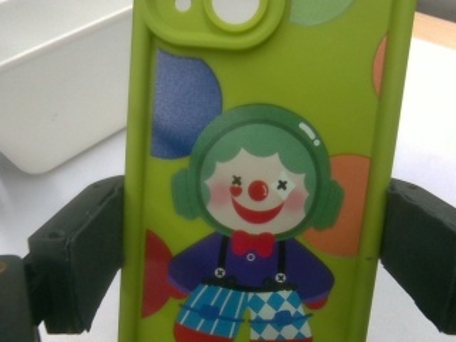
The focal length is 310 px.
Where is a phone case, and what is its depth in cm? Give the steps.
Pixel: (267, 77)
Edges: (127, 165), (389, 175)
Size in the image = √((389 - 127)² + (175 - 165)²) = 262 px
Physical size ≈ 6.5 cm
Distance = focal length × physical size / size in the image = 310 × 6.5 / 262 = 7.7 cm
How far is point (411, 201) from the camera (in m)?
0.072
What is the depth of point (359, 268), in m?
0.080
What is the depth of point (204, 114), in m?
0.076
